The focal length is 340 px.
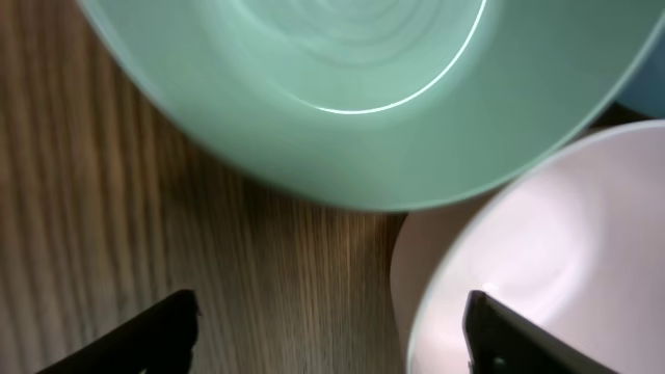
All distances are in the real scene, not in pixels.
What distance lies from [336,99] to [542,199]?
0.099 m

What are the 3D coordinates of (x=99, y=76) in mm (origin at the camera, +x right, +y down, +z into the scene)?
(-71, -34, 100)

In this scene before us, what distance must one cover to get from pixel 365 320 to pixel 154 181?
4.00 inches

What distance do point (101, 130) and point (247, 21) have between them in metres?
0.057

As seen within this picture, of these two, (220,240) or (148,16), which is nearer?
(148,16)

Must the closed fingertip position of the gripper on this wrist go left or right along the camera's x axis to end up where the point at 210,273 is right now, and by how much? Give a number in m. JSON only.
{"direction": "left", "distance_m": 0.045}

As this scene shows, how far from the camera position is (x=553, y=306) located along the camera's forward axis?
0.155 metres

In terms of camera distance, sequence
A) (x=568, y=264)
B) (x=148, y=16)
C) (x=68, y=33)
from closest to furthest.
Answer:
(x=148, y=16) < (x=68, y=33) < (x=568, y=264)

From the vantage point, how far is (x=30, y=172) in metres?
0.104

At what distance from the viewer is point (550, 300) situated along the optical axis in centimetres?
15.6

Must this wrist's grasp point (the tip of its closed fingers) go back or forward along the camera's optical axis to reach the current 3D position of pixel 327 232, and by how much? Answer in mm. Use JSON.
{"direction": "forward", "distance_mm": 36}

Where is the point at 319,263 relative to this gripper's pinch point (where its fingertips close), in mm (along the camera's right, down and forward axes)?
(-5, -4, 39)

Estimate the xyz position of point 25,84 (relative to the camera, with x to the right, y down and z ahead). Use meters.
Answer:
(-0.090, -0.030, 0.097)

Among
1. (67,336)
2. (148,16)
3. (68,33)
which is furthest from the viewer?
(67,336)

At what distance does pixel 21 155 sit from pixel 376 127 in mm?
111

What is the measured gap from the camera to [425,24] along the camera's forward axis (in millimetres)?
115

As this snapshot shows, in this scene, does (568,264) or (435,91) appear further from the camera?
(568,264)

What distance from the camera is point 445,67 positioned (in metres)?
0.119

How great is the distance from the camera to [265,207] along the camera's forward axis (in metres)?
0.123

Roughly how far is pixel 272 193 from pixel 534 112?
0.086 m

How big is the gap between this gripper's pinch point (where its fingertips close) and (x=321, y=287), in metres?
0.043

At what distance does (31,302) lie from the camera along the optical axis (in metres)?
0.115

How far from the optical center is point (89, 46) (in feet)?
0.321

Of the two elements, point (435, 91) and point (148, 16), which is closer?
point (148, 16)

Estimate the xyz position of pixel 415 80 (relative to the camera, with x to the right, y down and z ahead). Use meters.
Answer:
(0.029, -0.038, 0.119)

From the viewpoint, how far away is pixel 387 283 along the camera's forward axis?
0.144m
